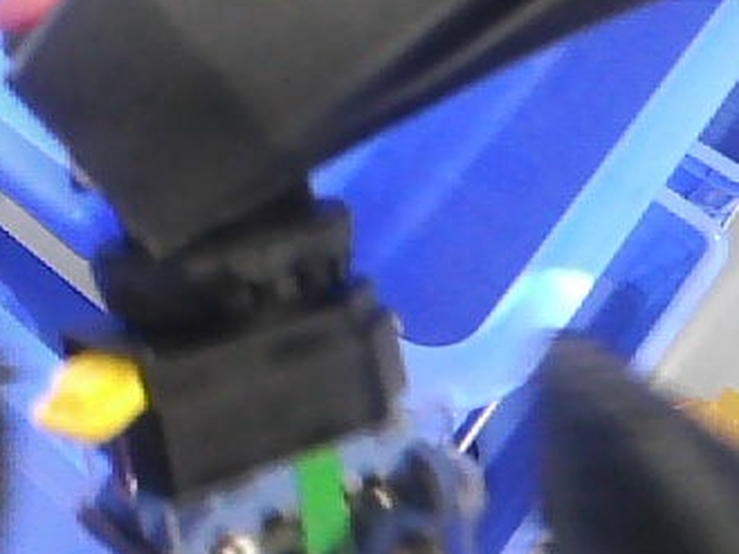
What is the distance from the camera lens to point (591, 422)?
104mm

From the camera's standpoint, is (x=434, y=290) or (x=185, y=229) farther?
(x=434, y=290)

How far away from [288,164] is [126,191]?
1.7 centimetres

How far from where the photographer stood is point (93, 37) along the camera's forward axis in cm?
9.3

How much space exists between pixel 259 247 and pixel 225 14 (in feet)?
0.140

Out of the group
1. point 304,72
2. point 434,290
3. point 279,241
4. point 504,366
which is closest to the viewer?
point 304,72

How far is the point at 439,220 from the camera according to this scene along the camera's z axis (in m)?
0.453

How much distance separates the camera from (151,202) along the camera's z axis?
10.1 centimetres

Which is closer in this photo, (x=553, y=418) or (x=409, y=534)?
(x=553, y=418)

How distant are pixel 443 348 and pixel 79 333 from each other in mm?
134

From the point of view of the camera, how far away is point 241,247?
12.7 centimetres

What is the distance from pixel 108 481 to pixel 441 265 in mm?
310

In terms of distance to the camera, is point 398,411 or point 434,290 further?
point 434,290

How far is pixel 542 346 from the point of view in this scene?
24.4 centimetres

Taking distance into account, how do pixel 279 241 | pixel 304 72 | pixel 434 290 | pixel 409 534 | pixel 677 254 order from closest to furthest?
pixel 304 72, pixel 279 241, pixel 409 534, pixel 434 290, pixel 677 254

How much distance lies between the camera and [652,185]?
29.1 centimetres

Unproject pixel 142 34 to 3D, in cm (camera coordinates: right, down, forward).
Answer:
(-1.9, -2.1, 9.1)

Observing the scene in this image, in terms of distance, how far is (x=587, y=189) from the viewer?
0.287 m

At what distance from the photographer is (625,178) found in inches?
11.40

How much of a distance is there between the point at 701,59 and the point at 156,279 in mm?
217

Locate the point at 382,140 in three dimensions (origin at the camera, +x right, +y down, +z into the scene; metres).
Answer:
(0.006, -0.058, 0.467)

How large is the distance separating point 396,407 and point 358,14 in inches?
2.52

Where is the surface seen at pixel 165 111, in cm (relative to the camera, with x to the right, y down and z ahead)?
(-1.8, -1.4, 9.5)
